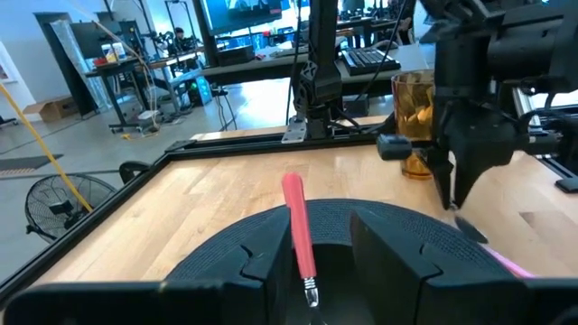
(1) to point at the pink handle @ (517, 266) how must the gripper move in left right and up down
[A] left 21.9 centimeters; down 14.2 centimeters [B] right 21.9 centimeters; down 14.2 centimeters [C] right 21.9 centimeters; up 14.2 centimeters [D] left 21.9 centimeters; up 14.2 centimeters
Solution: [B]
(2) Determine if the end effector, advanced 10 centimeters along its pointing direction, would still be short of the pink handle @ (517, 266).
[A] No [B] Yes
Solution: [B]
